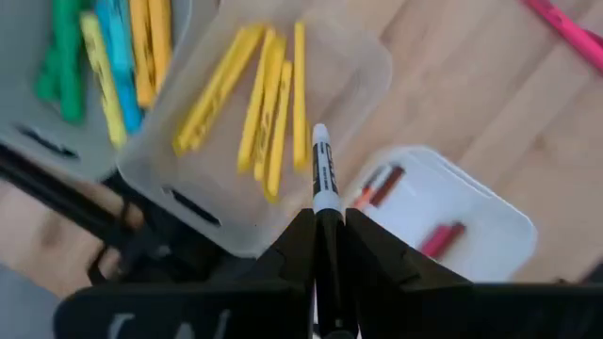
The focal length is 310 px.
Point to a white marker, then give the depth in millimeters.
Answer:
(321,176), 119 millimeters

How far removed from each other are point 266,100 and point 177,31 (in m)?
0.105

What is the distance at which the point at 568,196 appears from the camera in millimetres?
320

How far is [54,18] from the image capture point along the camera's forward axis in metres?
0.270

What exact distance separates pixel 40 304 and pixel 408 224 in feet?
1.464

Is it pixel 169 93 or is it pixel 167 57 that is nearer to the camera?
pixel 169 93

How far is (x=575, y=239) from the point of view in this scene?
1.085ft

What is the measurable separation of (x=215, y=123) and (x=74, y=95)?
13.2 centimetres

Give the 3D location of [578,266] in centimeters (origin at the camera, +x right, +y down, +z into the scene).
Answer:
(30.8, 10.6, 33.8)

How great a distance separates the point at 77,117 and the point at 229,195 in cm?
16.4

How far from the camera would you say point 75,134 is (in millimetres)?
286

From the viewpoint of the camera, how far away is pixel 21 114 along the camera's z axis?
0.256 m

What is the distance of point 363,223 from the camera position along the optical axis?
92 millimetres

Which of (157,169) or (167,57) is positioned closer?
(167,57)

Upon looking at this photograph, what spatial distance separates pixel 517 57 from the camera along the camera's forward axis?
289 millimetres

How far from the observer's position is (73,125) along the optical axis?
293 millimetres

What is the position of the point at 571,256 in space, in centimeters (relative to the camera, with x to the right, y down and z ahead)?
(29.7, 9.4, 33.6)

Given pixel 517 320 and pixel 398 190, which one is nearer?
pixel 517 320
